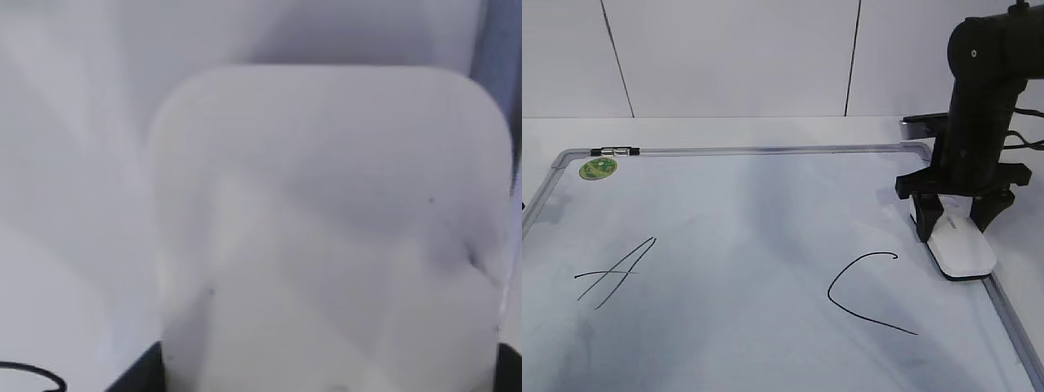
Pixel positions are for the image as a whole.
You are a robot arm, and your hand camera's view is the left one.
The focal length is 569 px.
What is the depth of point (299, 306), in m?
0.10
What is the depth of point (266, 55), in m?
0.11
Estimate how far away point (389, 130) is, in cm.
9.3
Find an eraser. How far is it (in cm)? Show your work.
Position in the image: (332, 292)
Opposite edges: (169, 311), (498, 311)
Apparent size = 498 − 169 = 329 px
Physical size ≈ 5.8 cm
Depth = focal length × physical size / apparent size = 569 × 5.8 / 329 = 10.0 cm
